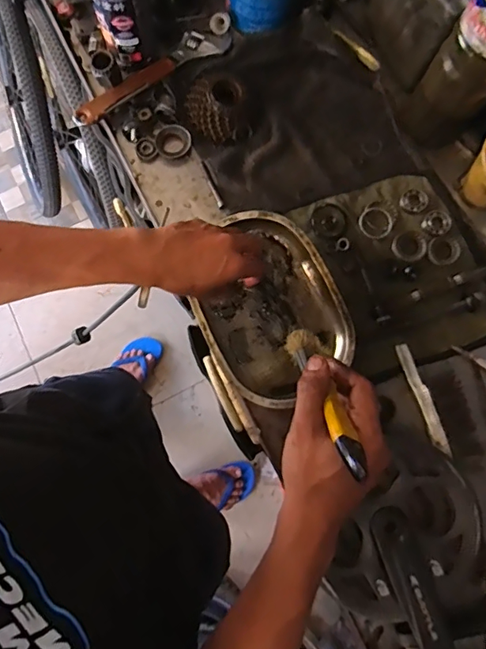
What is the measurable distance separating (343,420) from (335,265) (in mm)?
232

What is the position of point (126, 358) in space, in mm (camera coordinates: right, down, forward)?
(-337, 94, 1378)

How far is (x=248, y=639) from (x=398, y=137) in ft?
1.820

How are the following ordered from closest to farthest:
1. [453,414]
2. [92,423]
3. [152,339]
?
[92,423] → [453,414] → [152,339]

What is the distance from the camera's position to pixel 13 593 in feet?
0.791

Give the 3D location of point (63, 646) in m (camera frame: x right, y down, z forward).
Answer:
(-0.087, 0.153, 0.241)

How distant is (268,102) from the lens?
1.994ft

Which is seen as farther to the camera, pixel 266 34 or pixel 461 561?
pixel 266 34

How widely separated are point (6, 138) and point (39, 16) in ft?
2.268

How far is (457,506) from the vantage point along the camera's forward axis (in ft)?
1.739

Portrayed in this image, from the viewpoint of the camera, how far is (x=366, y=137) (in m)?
0.610

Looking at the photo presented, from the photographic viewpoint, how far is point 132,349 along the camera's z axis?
1386 millimetres

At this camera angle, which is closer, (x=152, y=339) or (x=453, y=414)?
(x=453, y=414)

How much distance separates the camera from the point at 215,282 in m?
0.481

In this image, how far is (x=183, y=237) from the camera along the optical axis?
465 mm

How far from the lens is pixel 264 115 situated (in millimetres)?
606

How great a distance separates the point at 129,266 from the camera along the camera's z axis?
1.428 ft

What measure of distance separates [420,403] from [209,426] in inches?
34.98

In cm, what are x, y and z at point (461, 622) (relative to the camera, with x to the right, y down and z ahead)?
(21.0, 28.6, 51.9)

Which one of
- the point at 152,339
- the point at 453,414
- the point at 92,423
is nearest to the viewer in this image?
the point at 92,423

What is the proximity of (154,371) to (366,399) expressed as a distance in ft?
3.449

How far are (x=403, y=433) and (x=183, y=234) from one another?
31.4 cm
